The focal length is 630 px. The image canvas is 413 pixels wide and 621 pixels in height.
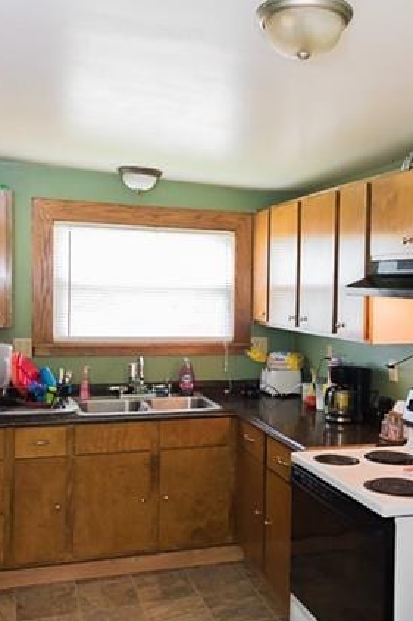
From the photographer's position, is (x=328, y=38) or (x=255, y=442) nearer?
(x=328, y=38)

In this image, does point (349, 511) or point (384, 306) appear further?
point (384, 306)

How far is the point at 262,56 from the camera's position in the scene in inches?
80.6

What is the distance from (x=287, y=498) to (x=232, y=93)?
1.81 m

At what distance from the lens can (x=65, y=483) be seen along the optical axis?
11.2 ft

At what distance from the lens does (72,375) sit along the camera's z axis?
402 cm

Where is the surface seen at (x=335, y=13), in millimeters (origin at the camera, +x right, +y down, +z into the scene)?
(347, -793, 1681)

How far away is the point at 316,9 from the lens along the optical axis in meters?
1.67

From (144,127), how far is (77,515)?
2.07 meters

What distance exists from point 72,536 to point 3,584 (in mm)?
415

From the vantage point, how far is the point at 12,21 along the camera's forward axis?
1864mm

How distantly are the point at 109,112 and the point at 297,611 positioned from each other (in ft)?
7.34

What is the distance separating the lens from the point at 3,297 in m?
3.59

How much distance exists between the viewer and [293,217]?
3742mm

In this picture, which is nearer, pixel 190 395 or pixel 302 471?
pixel 302 471

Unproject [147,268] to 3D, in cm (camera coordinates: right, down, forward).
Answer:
(-39, -28, 418)

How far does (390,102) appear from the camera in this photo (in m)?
2.45

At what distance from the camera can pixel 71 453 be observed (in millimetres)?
3405

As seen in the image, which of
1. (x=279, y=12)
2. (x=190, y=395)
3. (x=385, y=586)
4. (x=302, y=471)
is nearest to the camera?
(x=279, y=12)

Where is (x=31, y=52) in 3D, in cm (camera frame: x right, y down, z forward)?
(-57, -84, 209)

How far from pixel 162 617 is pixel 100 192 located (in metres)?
2.51

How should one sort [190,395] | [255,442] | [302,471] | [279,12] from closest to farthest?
[279,12]
[302,471]
[255,442]
[190,395]

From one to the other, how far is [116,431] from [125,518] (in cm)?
49
